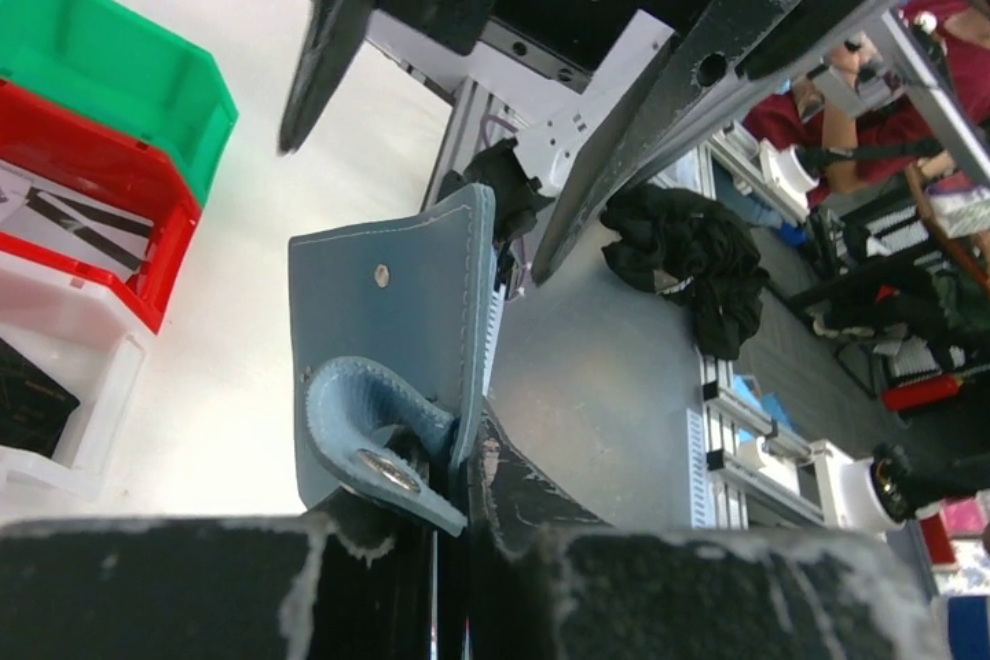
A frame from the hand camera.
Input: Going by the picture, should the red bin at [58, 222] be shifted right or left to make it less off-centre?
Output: right
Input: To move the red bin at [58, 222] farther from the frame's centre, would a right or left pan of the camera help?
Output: right
